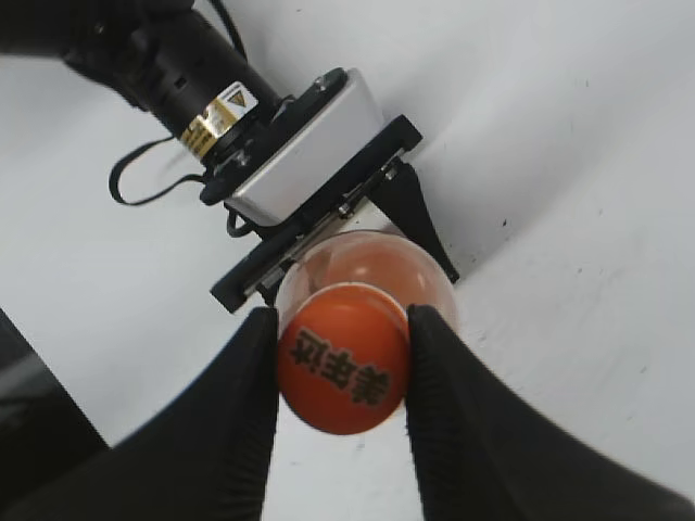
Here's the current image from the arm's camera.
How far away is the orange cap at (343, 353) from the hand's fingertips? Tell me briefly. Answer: Approximately 0.016 m.
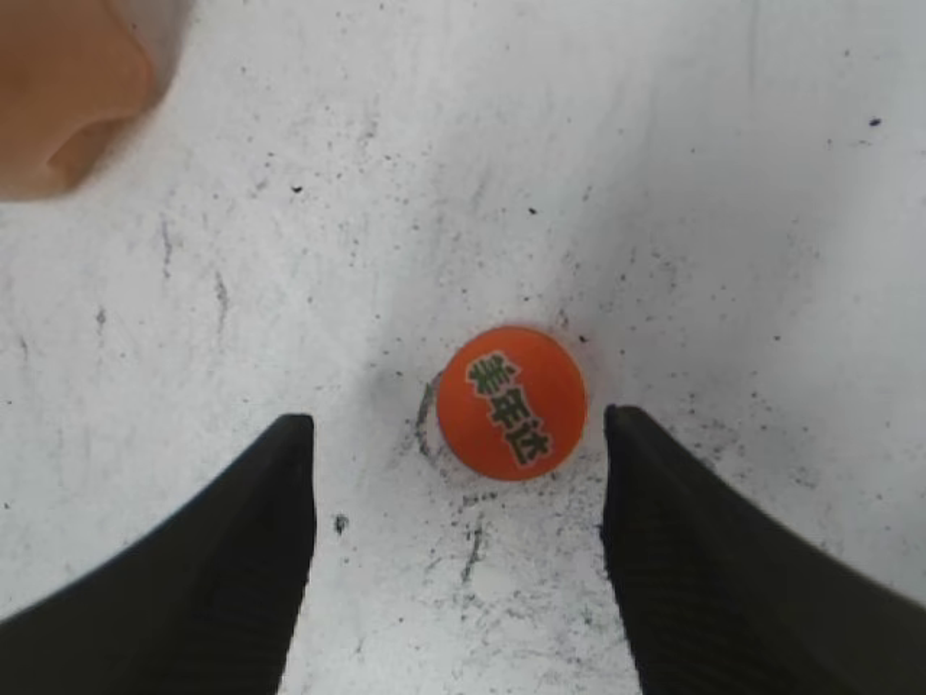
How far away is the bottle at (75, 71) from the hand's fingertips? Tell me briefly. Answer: Approximately 0.095 m.
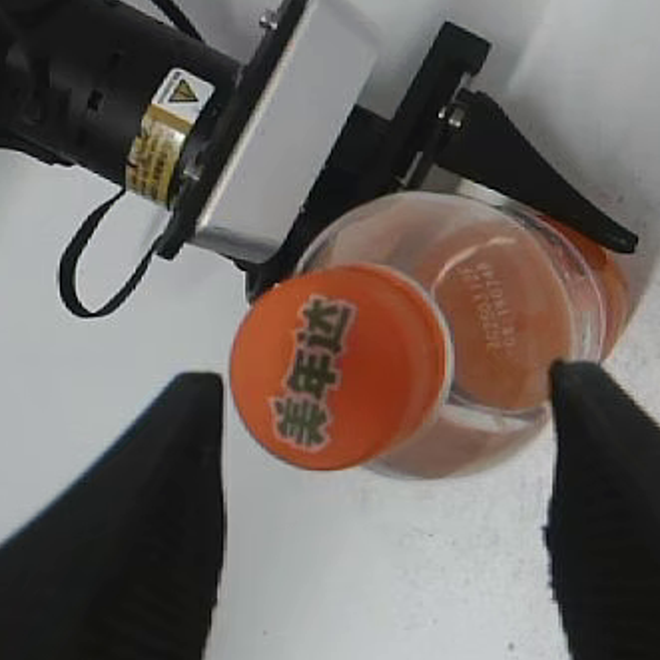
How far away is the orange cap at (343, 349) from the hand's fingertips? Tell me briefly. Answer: Approximately 0.018 m.
